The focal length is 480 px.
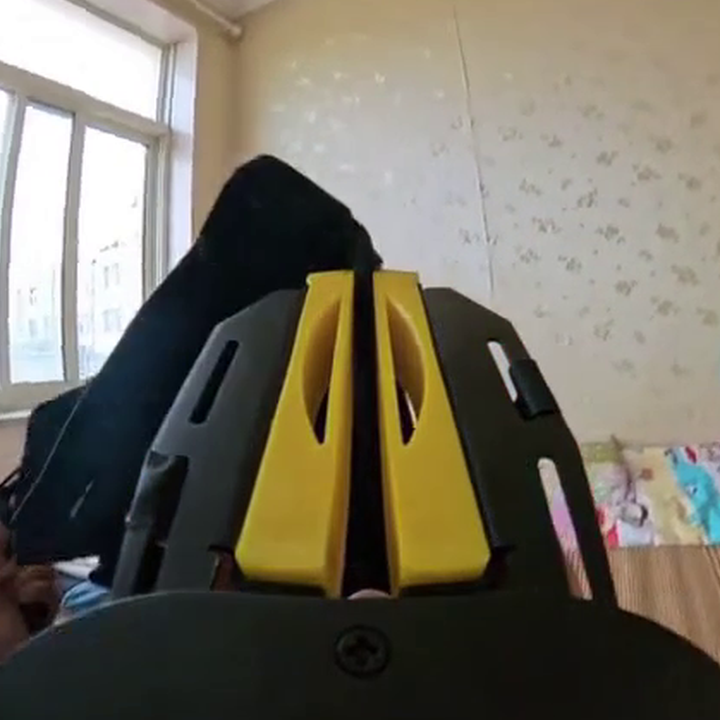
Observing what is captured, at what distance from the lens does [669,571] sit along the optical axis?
864mm

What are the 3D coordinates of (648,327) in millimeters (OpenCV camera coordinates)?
(1100, -92, 1643)

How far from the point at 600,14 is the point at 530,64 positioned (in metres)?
0.394

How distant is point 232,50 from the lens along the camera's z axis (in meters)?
2.410

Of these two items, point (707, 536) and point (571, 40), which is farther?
point (571, 40)

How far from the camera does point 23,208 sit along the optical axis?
1649 millimetres

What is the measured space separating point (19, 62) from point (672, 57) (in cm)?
278.7

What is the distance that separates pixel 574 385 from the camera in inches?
70.49

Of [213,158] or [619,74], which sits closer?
[619,74]

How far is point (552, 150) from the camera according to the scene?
1.731 m

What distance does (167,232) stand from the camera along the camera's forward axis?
2312 millimetres

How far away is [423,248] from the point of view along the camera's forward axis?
6.658ft

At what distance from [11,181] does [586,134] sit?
7.808 feet

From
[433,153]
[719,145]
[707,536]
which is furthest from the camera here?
[433,153]

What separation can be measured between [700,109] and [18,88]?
2836 mm

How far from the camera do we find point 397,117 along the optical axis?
201.8cm

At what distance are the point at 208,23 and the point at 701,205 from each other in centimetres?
264.8

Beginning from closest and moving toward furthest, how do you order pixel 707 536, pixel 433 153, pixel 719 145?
pixel 707 536 < pixel 719 145 < pixel 433 153

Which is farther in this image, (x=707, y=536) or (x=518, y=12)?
(x=518, y=12)

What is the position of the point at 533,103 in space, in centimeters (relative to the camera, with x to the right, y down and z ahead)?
(73.6, -104.3, 173.3)

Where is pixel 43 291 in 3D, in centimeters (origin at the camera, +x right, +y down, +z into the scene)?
(-134.9, -24.9, 177.5)

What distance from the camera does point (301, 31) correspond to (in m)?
2.197

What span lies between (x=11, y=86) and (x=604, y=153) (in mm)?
2499
